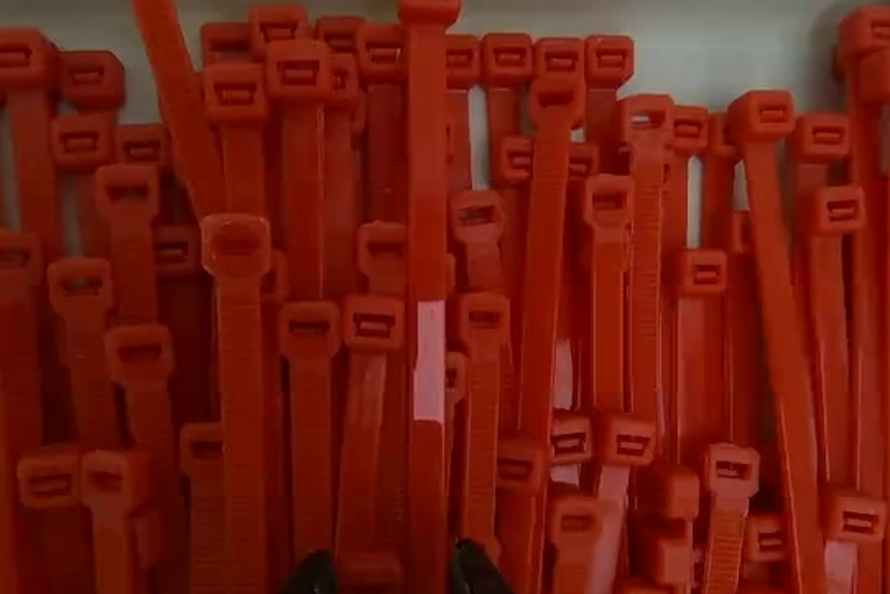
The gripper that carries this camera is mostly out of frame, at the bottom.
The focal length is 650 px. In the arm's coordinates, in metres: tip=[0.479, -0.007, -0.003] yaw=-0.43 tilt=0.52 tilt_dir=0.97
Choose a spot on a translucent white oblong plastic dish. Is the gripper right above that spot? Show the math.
Translucent white oblong plastic dish: at (718, 35)
Spot straight below the gripper: (392, 573)
Gap right in the picture ≈ 0.061 m
Gap up in the picture ≈ 0.092 m
Picture right, in the arm's axes = (cos(yaw), sin(yaw)) = (cos(-0.43), sin(-0.43)) = (0.909, -0.417)
Picture up, in the arm's axes = (-sin(yaw), cos(yaw)) = (0.417, 0.909)
Move = gap right × picture right + gap up × picture up = 0.061 × (0.909, -0.417) + 0.092 × (0.417, 0.909) = (0.094, 0.058) m
New position = tip + move = (0.479, -0.007) + (0.094, 0.058) = (0.573, 0.051) m
Length of the move = √(0.094² + 0.058²) = 0.110 m
Lined up (within 0.02 m)? 0.110 ≥ 0.02, so no
